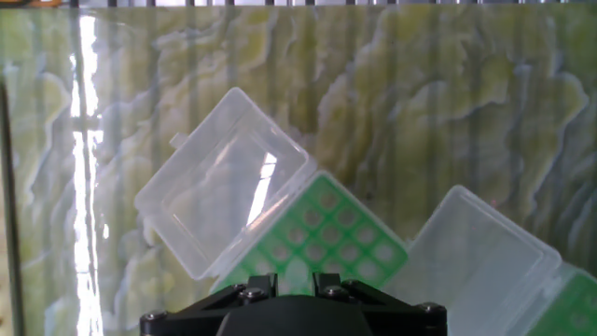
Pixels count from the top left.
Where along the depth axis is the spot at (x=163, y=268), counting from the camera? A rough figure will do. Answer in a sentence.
I'd estimate 44 cm.
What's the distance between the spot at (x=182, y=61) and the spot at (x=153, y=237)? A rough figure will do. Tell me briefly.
Approximately 18 cm.
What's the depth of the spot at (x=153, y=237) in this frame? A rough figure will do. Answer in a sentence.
The camera is 44 cm from the spot at (x=153, y=237).
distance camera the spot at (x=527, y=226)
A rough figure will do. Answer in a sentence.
That's 42 cm.
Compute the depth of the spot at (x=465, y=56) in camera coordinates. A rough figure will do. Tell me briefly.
Close to 41 cm.
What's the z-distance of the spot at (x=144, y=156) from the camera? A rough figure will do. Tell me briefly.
43 cm or so.
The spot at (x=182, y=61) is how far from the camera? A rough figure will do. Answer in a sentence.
The spot at (x=182, y=61) sits about 42 cm away.
